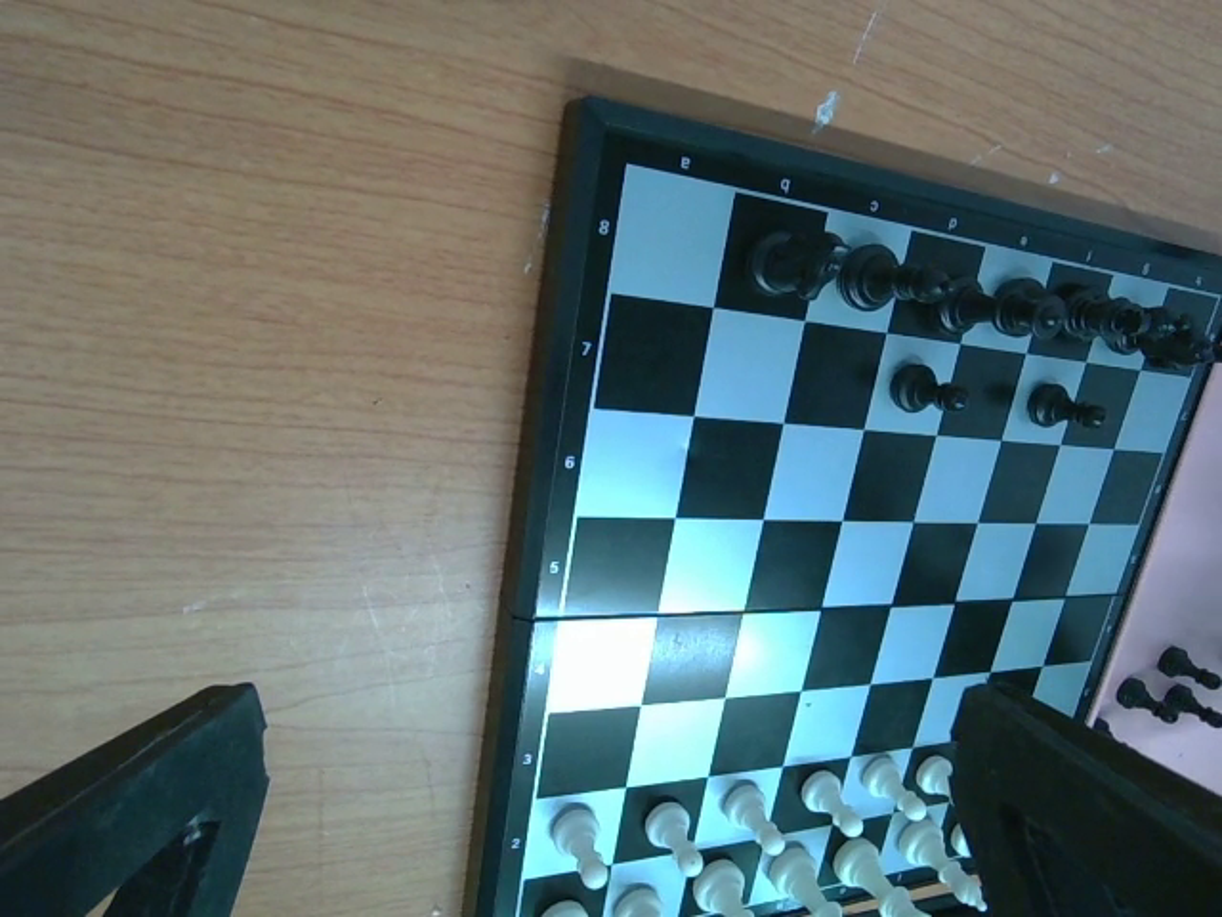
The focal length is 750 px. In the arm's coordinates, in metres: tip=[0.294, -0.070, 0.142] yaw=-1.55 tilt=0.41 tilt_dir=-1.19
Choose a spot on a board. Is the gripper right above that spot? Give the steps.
Board: at (770, 568)
Going straight down, the gripper lands at: (436, 461)
Error right in the image: about 0.102 m
Error up in the image: about -0.044 m
Image right, in the arm's axes = (cos(yaw), sin(yaw)) = (cos(-1.55), sin(-1.55)) = (0.021, -1.000)
Image up, in the arm's axes = (-sin(yaw), cos(yaw)) = (1.000, 0.021)
Move = error right * image right + error up * image up = 0.102 * (0.021, -1.000) + (-0.044) * (1.000, 0.021) = (-0.042, -0.103) m
New position = tip + move = (0.294, -0.070) + (-0.042, -0.103) = (0.252, -0.173) m
Distance to move = sqrt((-0.042)^2 + (-0.103)^2) = 0.111 m
Lined up (within 0.02 m)? 0.111 >= 0.02, so no
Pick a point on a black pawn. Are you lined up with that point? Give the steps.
Black pawn: at (1051, 405)
Going straight down, the gripper lands at: (436, 461)
Error right in the image: about 0.211 m
Error up in the image: about 0.003 m
Image right, in the arm's axes = (cos(yaw), sin(yaw)) = (cos(-1.55), sin(-1.55)) = (0.021, -1.000)
Image up, in the arm's axes = (-sin(yaw), cos(yaw)) = (1.000, 0.021)
Move = error right * image right + error up * image up = 0.211 * (0.021, -1.000) + 0.003 * (1.000, 0.021) = (0.007, -0.211) m
New position = tip + move = (0.294, -0.070) + (0.007, -0.211) = (0.301, -0.281) m
Distance to move = sqrt(0.007^2 + (-0.211)^2) = 0.211 m
Lined up (within 0.02 m)? 0.211 >= 0.02, so no
